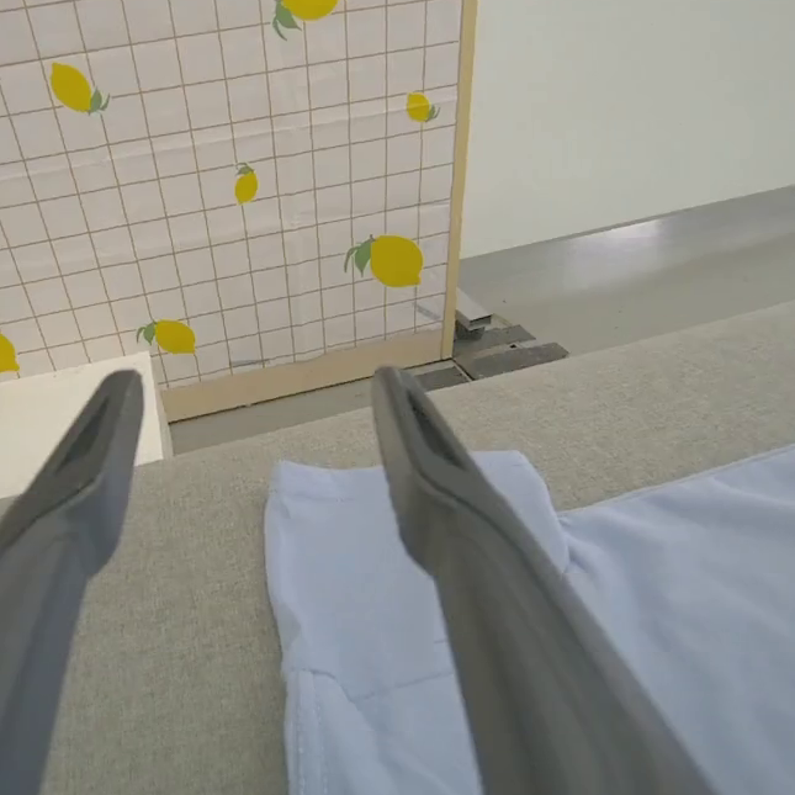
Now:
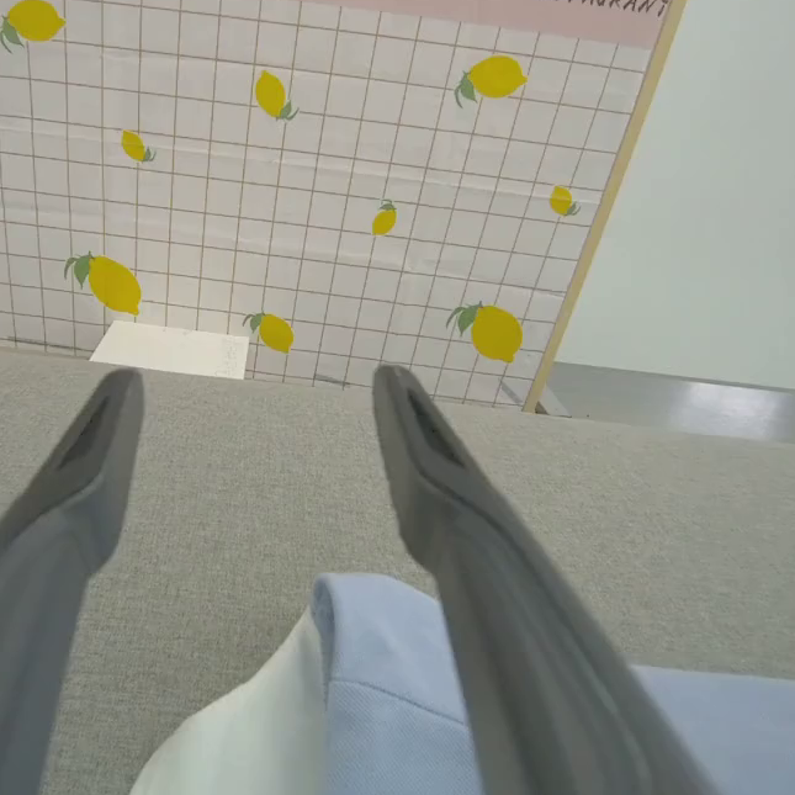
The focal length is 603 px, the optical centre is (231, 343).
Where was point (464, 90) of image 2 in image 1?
[282, 20]
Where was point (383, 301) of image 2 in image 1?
[274, 267]
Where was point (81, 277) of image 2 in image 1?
out of view
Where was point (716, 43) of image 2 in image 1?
out of view
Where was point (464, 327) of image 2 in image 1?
[362, 265]
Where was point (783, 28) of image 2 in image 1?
out of view
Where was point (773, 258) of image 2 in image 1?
[631, 91]
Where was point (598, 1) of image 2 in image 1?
out of view
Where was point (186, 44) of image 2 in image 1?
out of view
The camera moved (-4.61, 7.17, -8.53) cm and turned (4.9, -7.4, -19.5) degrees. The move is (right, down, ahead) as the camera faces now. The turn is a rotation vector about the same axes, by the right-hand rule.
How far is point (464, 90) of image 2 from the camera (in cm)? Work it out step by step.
Match in image 1: (282, 20)
Lens distortion: small
Without the rotation = (282, 20) rotated by (-4.9, 7.4, 19.5) degrees = (453, 122)
Disparity in y = 122 - 90 = 32 px
Pixels from centre = 122 - 343 = -221 px
Depth = (focal length * move down - pixels from centre * move ahead) / disparity = (603 * 7.17 - (-221) * (-8.53)) / 32 = (4323.51 - 1885.13) / 32 = 2438.38 / 32 = 76.2 cm
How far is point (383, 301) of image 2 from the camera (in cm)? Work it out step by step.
Match in image 1: (274, 267)
Lens distortion: small
Without the rotation = (274, 267) rotated by (-4.9, 7.4, 19.5) degrees = (366, 349)
Disparity in y = 349 - 301 = 48 px
Pixels from centre = 349 - 343 = 6 px
Depth = (focal length * move down - pixels from centre * move ahead) / disparity = (603 * 7.17 - 6 * (-8.53)) / 48 = (4323.51 - (-51.18)) / 48 = 4374.69 / 48 = 91.1 cm
